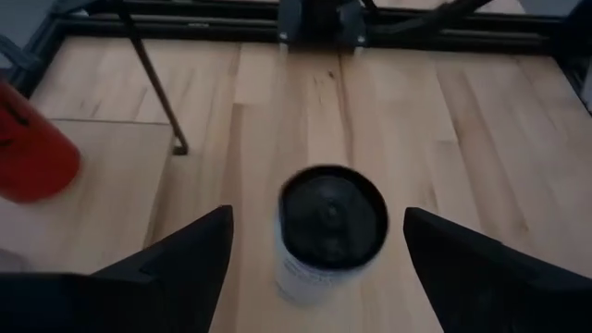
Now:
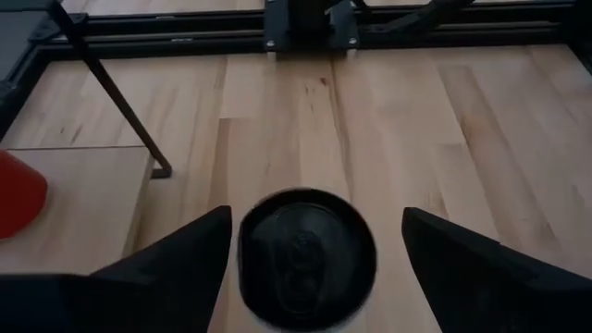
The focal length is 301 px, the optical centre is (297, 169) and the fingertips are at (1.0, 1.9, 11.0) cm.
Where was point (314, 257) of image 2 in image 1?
[340, 219]
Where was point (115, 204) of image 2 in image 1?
[142, 177]
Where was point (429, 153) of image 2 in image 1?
[424, 148]
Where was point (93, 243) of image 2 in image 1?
[123, 211]
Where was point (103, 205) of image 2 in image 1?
[131, 177]
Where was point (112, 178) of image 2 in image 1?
[139, 152]
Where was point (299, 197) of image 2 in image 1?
[327, 171]
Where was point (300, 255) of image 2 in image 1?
[332, 219]
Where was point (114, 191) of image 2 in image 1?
[140, 165]
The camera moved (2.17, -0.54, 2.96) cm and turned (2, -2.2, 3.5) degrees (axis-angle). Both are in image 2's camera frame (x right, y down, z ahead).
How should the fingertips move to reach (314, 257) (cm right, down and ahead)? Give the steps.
Match in image 1: (340, 219)
Lens distortion: small
Without the rotation = (340, 219) rotated by (-2, 2.2, -3.5) degrees = (356, 227)
Shift in x = 356 - 314 = 42 px
Pixels from centre = 356 - 297 = 59 px
Depth = (focal length · move right - pixels from centre · move ahead) / shift = (301 · 2.17 - 59 · 2.96) / 42 = (653.17 - 174.64) / 42 = 478.53 / 42 = 11.4 cm
Right of the camera = (x - centre x) · depth / focal length = (314 - 297) · 11.4 / 301 = 0.6 cm
Down from the camera = (y - centre y) · depth / focal length = (257 - 169) · 11.4 / 301 = 3.3 cm
From the fingertips = (right, down, depth) - fingertips = (0.6, 3.3, 11.4) - (1.0, 1.9, 11.0) = (-0.4, 1.4, 0.4) cm
Between the fingers? maybe
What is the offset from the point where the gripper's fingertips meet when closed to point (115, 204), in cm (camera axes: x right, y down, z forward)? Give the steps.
Match in image 1: (142, 177)
Lens distortion: small
Without the rotation = (142, 177) rotated by (-2, 2.2, -3.5) degrees = (157, 196)
Shift in x = 157 - 115 = 42 px
Pixels from centre = 157 - 297 = -140 px
Depth = (focal length · move right - pixels from centre · move ahead) / shift = (301 · 2.17 - (-140) · 2.96) / 42 = (653.17 - (-414.4)) / 42 = 1067.57 / 42 = 25.4 cm
Right of the camera ≈ -15.6 cm
Down from the camera ≈ 3.0 cm
From the fingertips = (right, down, depth) - fingertips = (-15.6, 3.0, 25.4) - (1.0, 1.9, 11.0) = (-16.6, 1.1, 14.4) cm
Between the fingers? no
